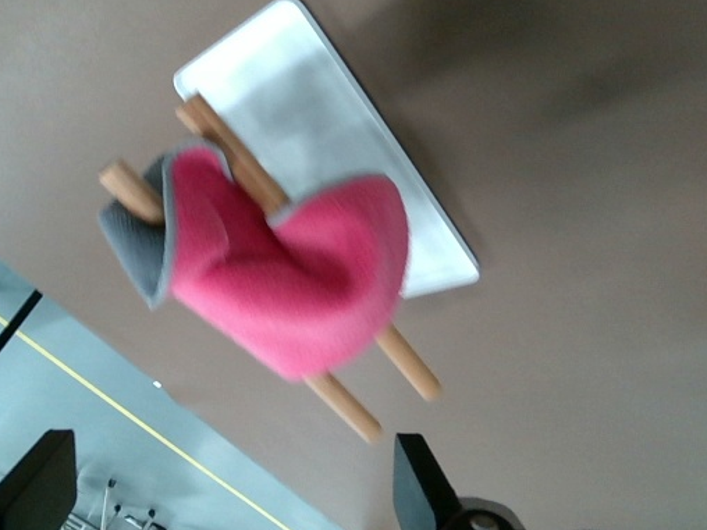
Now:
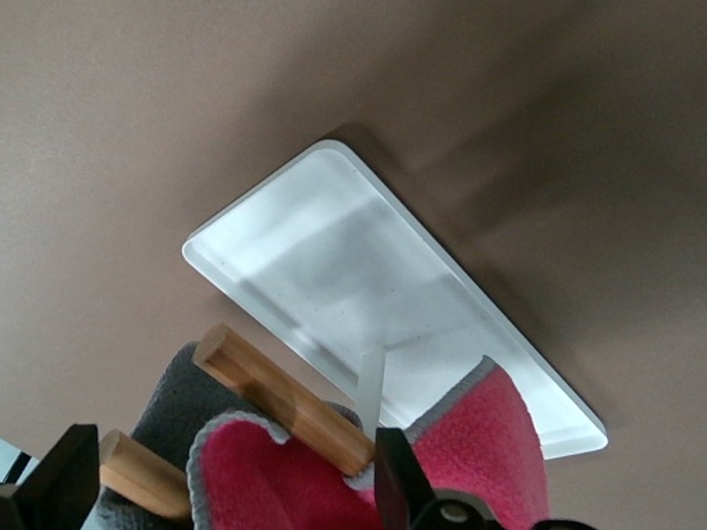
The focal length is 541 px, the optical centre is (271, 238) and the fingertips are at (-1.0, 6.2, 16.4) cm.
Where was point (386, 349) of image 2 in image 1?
[321, 183]
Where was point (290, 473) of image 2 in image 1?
[230, 202]
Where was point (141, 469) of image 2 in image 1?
[133, 182]
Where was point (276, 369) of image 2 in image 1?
[228, 129]
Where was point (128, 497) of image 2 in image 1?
[123, 201]
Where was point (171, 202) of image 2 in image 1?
[169, 41]
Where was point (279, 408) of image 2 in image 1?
[226, 152]
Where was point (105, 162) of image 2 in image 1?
[121, 1]
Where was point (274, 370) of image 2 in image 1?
[227, 128]
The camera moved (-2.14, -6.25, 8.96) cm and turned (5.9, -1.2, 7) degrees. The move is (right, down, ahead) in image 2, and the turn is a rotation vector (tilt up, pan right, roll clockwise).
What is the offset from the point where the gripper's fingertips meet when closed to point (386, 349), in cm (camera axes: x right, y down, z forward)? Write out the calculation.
Same point in image 1: (321, 183)
Lens distortion: small
Without the rotation = (321, 183) rotated by (-5.9, 1.2, -7) degrees = (328, 232)
Disparity in y = 232 - 349 = -117 px
Pixels from centre = 232 - 238 = -6 px
Depth = (focal length · move down - pixels from centre · move ahead) / disparity = (541 · (-6.25) - (-6) · 8.96) / (-117) = (-3381.25 - (-53.76)) / (-117) = -3327.49 / (-117) = 28.4 cm
Right of the camera = (x - centre x) · depth / focal length = (386 - 271) · 28.4 / 541 = 6.0 cm
Down from the camera = (y - centre y) · depth / focal length = (349 - 238) · 28.4 / 541 = 5.8 cm
From the fingertips = (right, down, depth) - fingertips = (6.0, 5.8, 28.4) - (-1.0, 6.2, 16.4) = (7.0, -0.4, 12.0) cm
Would the fingertips close on that exact spot? no
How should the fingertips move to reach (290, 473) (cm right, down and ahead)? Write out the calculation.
Same point in image 1: (230, 202)
Lens distortion: small
Without the rotation = (230, 202) rotated by (-5.9, 1.2, -7) degrees = (241, 262)
Disparity in y = 262 - 473 = -211 px
Pixels from centre = 262 - 238 = 24 px
Depth = (focal length · move down - pixels from centre · move ahead) / disparity = (541 · (-6.25) - 24 · 8.96) / (-211) = (-3381.25 - 215.04) / (-211) = -3596.29 / (-211) = 17.0 cm
Right of the camera = (x - centre x) · depth / focal length = (290 - 271) · 17.0 / 541 = 0.6 cm
Down from the camera = (y - centre y) · depth / focal length = (473 - 238) · 17.0 / 541 = 7.4 cm
From the fingertips = (right, down, depth) - fingertips = (0.6, 7.4, 17.0) - (-1.0, 6.2, 16.4) = (1.6, 1.2, 0.6) cm
Would the fingertips close on that exact spot? maybe
